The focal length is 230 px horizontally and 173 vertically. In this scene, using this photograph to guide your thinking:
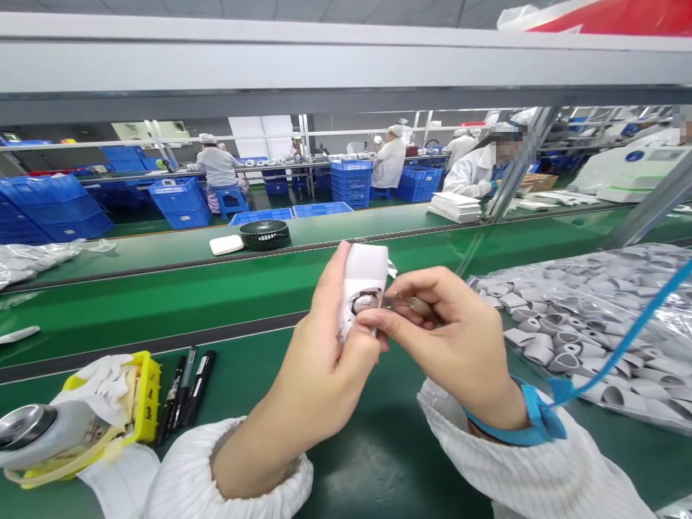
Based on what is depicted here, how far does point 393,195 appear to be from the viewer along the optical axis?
392.9 centimetres

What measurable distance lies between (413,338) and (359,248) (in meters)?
0.084

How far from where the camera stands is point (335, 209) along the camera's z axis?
1.839 m

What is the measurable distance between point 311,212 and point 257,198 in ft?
13.461

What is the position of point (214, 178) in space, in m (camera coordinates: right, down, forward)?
(-1.794, -1.478, 2.916)

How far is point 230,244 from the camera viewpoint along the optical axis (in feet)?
2.406

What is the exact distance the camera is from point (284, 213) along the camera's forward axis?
5.723 ft

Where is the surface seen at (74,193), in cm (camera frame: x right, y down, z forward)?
(-313.1, -101.3, 230.7)

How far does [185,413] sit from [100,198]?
5.050 metres

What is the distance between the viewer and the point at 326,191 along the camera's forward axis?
3935mm

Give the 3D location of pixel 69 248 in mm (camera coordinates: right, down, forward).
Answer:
(-997, -56, 719)

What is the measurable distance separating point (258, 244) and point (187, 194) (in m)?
2.714

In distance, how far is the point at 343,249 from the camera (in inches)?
6.07

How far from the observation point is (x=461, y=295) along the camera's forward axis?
14.0 cm

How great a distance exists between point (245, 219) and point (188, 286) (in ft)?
4.094

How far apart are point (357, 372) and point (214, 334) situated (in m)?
0.376

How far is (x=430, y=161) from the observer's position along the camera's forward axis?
551.0cm

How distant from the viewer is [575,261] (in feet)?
1.888
